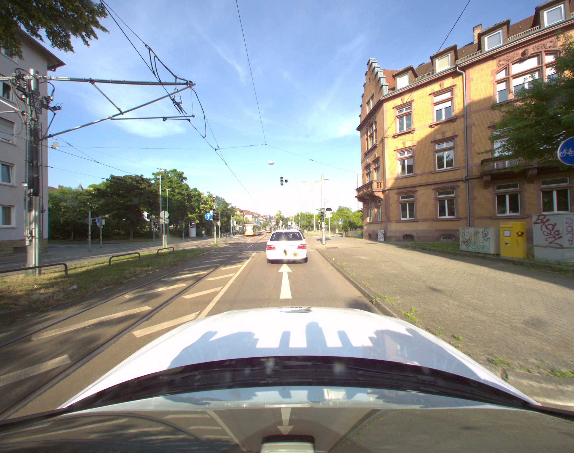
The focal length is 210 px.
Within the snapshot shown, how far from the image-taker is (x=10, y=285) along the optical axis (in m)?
5.56

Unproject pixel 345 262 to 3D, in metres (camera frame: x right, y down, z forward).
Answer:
(2.18, 1.46, 8.61)

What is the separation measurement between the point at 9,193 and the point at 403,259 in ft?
81.0

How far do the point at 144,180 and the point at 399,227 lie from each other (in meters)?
40.7

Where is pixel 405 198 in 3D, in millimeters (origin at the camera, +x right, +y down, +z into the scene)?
(11950, -2741, 22413)

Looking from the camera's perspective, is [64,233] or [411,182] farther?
[64,233]

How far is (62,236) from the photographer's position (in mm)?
38954

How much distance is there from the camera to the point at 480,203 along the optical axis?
14.9 meters

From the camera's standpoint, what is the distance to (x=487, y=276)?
5.53 meters

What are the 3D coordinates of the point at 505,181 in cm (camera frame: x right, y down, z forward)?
(1405, -285, 1408)

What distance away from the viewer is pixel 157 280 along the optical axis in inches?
263

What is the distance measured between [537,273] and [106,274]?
12570mm

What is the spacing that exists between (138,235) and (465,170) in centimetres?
6400

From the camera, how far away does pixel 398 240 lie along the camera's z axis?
60.4ft

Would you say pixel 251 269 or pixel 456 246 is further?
pixel 456 246

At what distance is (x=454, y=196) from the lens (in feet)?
52.3

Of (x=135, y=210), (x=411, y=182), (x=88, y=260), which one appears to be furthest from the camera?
(x=135, y=210)

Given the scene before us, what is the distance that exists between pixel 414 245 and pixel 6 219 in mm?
26972

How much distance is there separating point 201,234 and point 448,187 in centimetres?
5042

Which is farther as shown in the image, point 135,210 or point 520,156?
point 135,210

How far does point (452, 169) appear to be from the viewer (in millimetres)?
15949

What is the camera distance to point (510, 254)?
7.42 metres

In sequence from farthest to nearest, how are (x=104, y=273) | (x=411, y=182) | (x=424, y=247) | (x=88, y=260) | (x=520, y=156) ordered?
1. (x=411, y=182)
2. (x=88, y=260)
3. (x=424, y=247)
4. (x=520, y=156)
5. (x=104, y=273)
